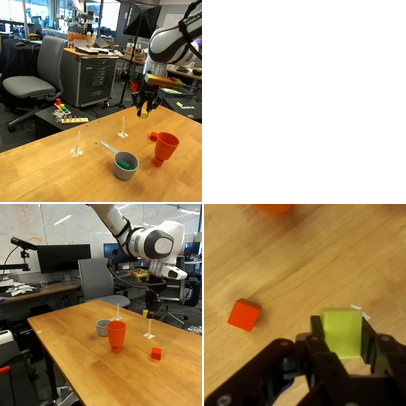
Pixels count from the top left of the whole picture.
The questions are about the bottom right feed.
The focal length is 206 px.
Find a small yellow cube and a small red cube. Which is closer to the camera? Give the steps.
Small yellow cube: pixel (342, 333), depth ~ 14.9 cm
Small red cube: pixel (244, 315), depth ~ 26.4 cm
Depths: 14.9 < 26.4
Answer: small yellow cube
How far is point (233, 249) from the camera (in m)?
0.278
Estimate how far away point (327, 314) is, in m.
0.151
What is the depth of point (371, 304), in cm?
30.3
